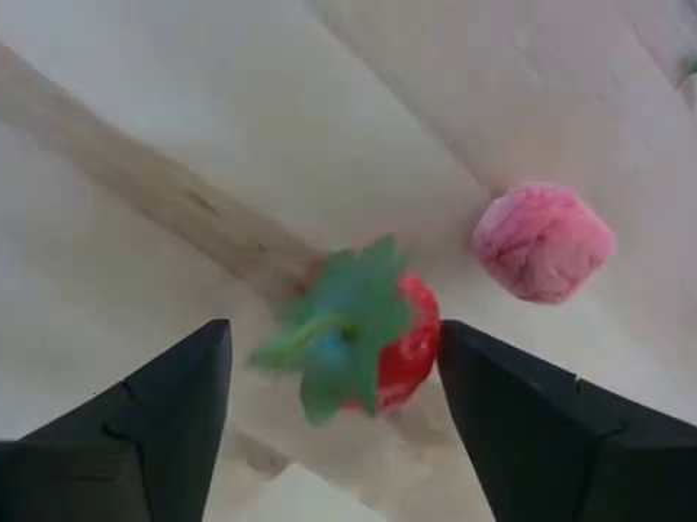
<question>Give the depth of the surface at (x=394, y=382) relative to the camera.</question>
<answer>approx. 10.2 cm</answer>
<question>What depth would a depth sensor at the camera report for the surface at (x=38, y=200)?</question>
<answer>approx. 9.7 cm</answer>
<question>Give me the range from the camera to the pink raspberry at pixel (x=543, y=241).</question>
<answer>approx. 10.2 cm</answer>
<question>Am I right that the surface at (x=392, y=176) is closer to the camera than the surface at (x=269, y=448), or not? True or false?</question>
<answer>true</answer>
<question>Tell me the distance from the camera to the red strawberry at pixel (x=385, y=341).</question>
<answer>approx. 10.1 cm</answer>
